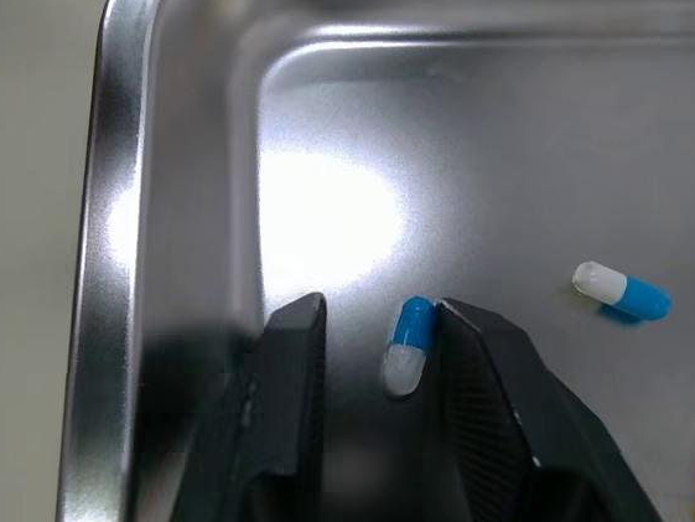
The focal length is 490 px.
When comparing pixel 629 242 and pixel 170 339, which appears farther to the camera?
pixel 629 242

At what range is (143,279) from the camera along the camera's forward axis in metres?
0.089

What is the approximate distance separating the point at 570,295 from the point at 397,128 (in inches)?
2.25

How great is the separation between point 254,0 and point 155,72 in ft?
0.105

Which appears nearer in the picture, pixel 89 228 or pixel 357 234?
pixel 89 228

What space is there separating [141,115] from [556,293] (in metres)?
0.097

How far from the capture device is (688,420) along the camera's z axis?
10.3 centimetres

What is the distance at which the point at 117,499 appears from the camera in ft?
0.246

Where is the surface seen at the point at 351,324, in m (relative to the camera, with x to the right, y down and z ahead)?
(0.001, 0.014, 0.104)

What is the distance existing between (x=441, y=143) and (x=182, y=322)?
0.243ft

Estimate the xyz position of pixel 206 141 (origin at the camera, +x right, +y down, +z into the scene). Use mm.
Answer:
(-32, -27, 111)

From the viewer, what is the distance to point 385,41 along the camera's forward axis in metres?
0.123

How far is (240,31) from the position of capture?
0.384 ft

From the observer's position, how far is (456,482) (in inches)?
3.71

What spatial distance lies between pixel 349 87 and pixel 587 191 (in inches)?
2.53

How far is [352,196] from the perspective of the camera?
11.4cm

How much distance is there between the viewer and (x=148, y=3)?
0.104m

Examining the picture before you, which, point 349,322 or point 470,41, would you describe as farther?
point 470,41

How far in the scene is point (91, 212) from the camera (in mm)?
88

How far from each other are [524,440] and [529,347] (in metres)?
0.017

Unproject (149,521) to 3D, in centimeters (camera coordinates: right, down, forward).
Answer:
(-3.3, 4.3, 7.8)
